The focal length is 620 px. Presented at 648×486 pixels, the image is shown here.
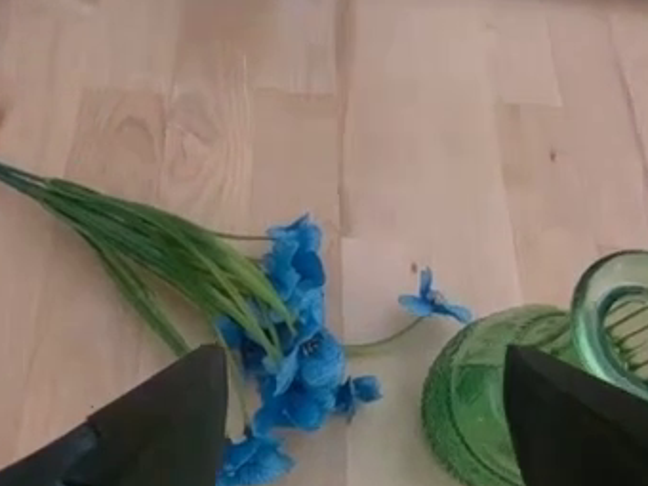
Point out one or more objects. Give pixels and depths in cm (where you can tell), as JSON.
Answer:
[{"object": "blue flower sprig", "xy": [279, 344]}, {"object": "green vase", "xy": [475, 401], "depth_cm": 21.8}]

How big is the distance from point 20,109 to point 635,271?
0.987ft

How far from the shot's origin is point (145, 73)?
0.347m

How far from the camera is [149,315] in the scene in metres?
0.267

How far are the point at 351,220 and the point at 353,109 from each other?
2.86 inches

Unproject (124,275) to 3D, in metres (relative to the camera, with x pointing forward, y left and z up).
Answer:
(0.274, 0.089, -0.015)

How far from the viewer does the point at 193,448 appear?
0.268ft

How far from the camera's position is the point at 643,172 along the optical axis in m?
0.366

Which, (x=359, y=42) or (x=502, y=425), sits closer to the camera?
(x=502, y=425)

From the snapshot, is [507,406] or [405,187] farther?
[405,187]

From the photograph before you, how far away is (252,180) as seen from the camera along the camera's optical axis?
32.5cm

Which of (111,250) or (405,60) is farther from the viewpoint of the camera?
(405,60)

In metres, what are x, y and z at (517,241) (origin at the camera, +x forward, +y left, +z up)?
(0.331, -0.103, 0.001)

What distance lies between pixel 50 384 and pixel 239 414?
0.273 ft

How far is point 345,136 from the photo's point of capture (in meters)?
0.347

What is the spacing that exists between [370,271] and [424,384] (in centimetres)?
6.1

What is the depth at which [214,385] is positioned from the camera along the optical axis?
0.299 ft

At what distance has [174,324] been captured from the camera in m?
0.280
